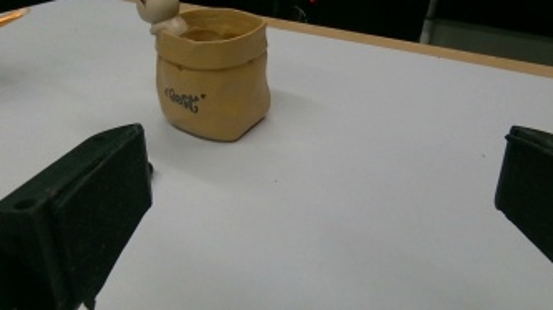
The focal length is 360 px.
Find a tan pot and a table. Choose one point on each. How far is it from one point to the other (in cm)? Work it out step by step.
Tan pot: pixel (213, 77), depth ≈ 23.2 cm
Table: pixel (371, 191), depth ≈ 21.9 cm
Gap in the image plane ≈ 12.1 cm
Depth gap = 23.2 - 21.9 = 1.3 cm
Straight-line distance = √(gap in the image plane² + depth gap²) = √(12.1² + 1.3²) = 12.2 cm
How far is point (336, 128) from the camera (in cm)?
27.9
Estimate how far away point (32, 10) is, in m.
0.537
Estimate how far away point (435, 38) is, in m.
1.579
